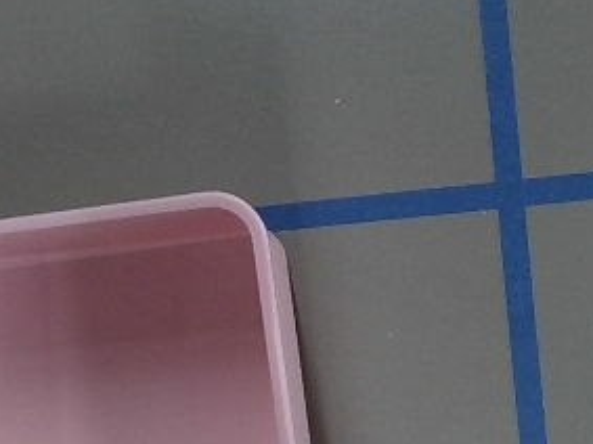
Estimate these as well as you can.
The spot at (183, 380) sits 14.5 inches from the camera.
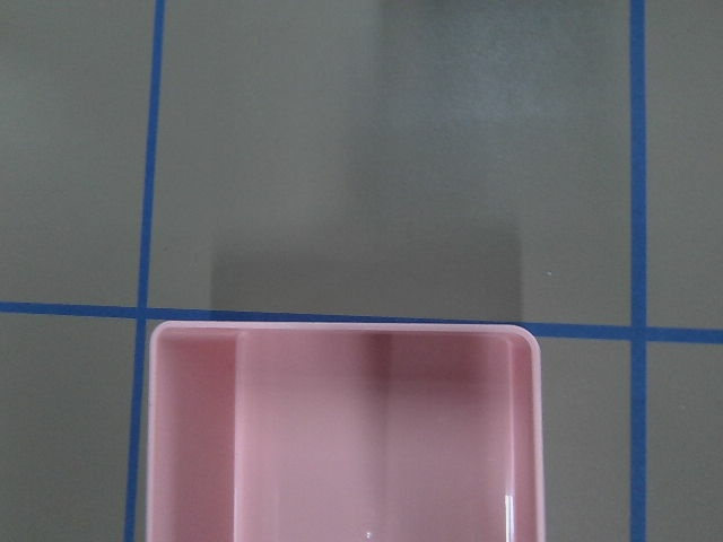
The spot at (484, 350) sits 15.5 inches from the camera.
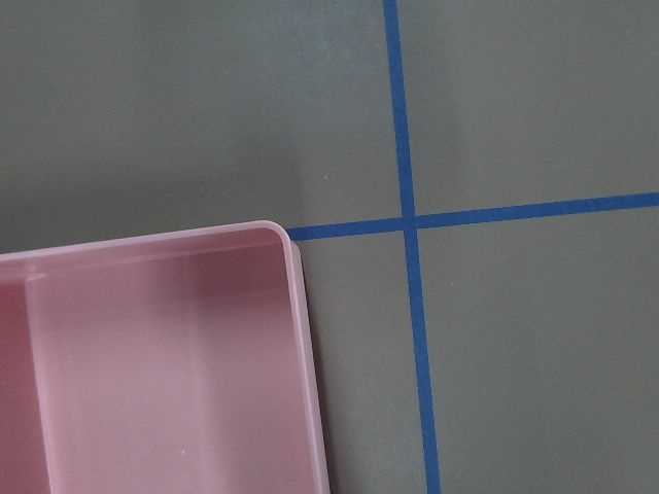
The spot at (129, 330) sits 14.8 inches from the camera.
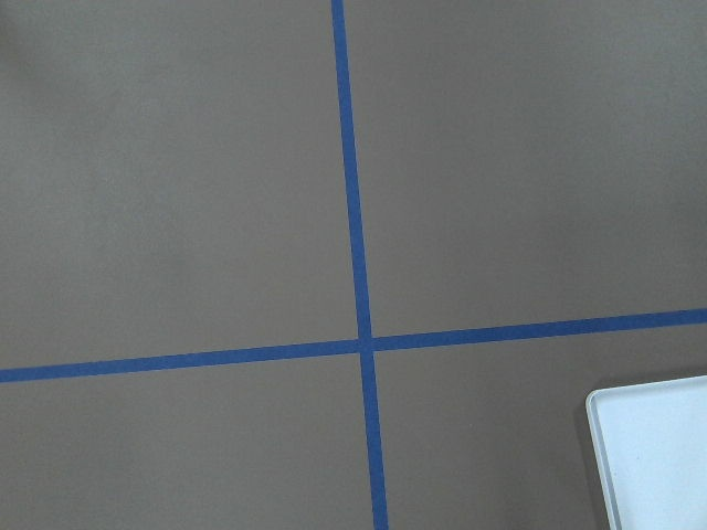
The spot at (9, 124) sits 17.5 inches from the camera.
